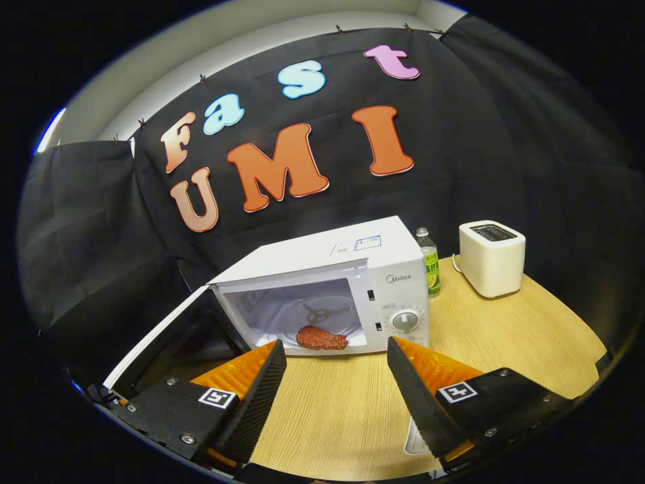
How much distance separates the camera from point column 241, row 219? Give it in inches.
~33.0 inches
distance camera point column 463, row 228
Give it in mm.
~539 millimetres
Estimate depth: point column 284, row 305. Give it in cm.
~61.8 centimetres
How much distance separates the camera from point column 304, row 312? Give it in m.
~0.550 metres
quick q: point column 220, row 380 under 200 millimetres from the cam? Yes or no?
yes
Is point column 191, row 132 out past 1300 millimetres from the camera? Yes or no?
no
